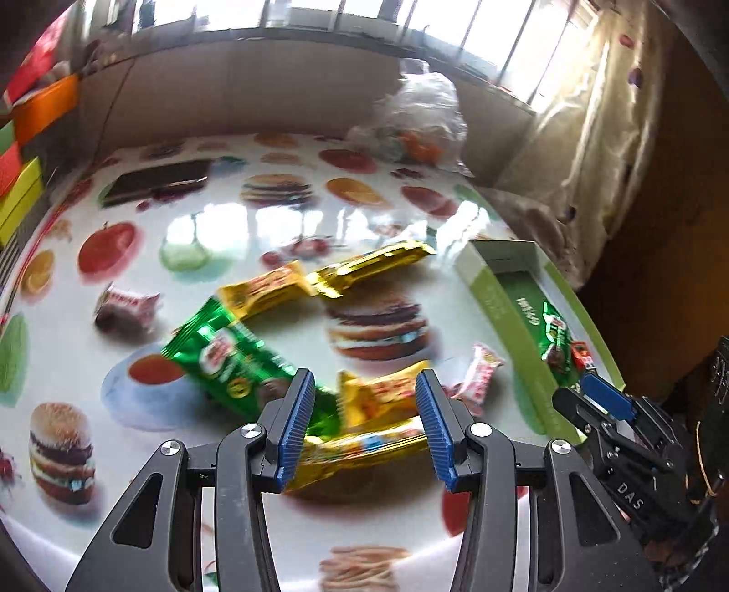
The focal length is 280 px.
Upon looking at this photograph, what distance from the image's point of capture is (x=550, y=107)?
488 millimetres

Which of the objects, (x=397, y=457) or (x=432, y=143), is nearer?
(x=397, y=457)

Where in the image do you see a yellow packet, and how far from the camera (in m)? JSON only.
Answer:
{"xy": [377, 396], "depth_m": 0.176}

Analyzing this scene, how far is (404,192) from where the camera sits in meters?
0.392

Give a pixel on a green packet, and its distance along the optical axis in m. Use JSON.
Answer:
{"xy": [227, 359], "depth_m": 0.160}

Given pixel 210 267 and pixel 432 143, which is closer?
pixel 210 267

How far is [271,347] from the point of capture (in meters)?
0.199

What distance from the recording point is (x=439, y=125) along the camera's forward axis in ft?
1.291

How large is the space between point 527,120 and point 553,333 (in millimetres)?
672

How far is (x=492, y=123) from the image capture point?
555mm

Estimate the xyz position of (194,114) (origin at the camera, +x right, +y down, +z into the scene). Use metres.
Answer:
(-0.320, -0.364, 0.369)

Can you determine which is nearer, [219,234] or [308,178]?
[219,234]

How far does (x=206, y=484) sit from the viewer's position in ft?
0.203

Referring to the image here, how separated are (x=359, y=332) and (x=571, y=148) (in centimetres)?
78.7

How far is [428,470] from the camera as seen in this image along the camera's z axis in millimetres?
171

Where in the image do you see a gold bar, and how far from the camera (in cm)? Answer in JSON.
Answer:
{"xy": [364, 450], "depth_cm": 14.9}

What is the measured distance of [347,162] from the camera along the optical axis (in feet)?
1.357

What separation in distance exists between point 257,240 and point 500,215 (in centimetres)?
59.7

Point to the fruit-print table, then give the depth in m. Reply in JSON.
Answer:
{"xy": [255, 227], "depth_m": 0.271}

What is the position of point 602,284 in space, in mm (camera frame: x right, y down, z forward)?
(738, -67, 624)

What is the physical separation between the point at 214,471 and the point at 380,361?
0.163m
